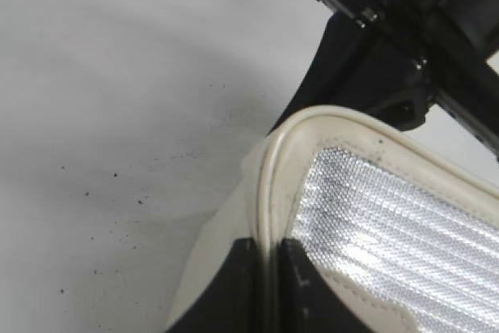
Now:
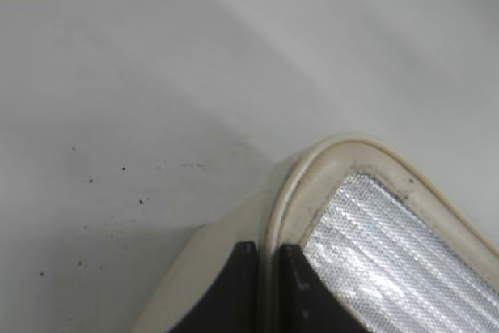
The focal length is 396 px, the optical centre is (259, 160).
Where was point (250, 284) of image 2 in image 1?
on the gripper
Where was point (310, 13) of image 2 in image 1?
out of view
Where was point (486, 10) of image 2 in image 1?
out of view
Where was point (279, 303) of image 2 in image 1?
on the gripper
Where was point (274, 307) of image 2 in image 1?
on the gripper
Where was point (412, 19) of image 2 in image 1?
out of view
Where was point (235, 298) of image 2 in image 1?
on the gripper
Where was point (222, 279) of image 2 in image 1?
on the gripper
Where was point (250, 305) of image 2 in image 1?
on the gripper
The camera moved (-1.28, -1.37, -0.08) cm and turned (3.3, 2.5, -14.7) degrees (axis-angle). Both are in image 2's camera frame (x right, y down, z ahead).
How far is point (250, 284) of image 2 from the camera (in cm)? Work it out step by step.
In image 1: it moves with the camera, so can't triangulate
Depth: about 9.0 cm
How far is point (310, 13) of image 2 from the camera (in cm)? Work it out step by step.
In image 1: out of view, so can't triangulate
Depth: about 24.2 cm
